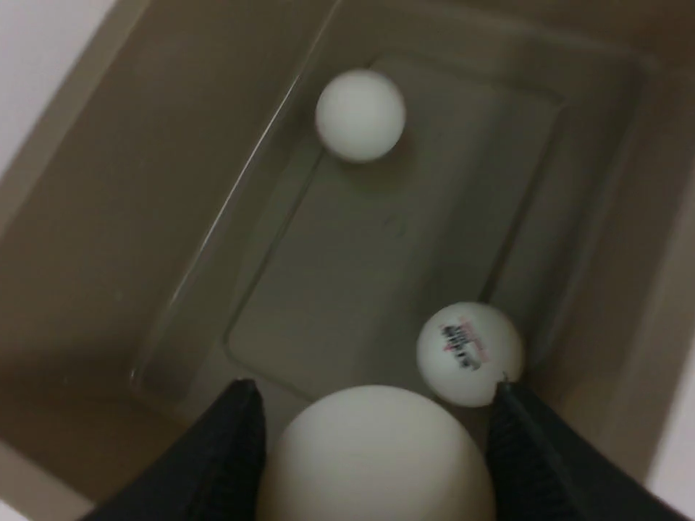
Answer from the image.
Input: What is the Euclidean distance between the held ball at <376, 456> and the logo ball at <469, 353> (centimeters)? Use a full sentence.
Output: The distance from the held ball at <376, 456> to the logo ball at <469, 353> is 15.6 centimeters.
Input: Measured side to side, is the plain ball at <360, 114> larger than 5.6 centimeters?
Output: no
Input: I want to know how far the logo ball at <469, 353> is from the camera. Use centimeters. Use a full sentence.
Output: Seen from the camera, the logo ball at <469, 353> lies at a depth of 26.0 centimeters.
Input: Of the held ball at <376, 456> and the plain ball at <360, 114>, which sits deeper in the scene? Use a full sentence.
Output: Between the held ball at <376, 456> and the plain ball at <360, 114>, the greater distance from the camera belongs to the plain ball.
